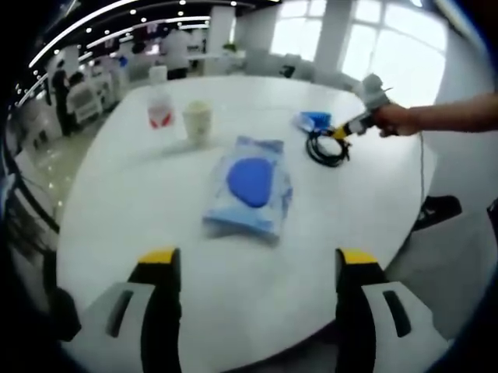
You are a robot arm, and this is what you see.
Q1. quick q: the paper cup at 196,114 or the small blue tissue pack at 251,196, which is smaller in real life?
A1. The paper cup.

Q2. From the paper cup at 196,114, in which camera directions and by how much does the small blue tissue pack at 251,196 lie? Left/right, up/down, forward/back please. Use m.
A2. 0.106 m right / 0.149 m down / 0.033 m back.

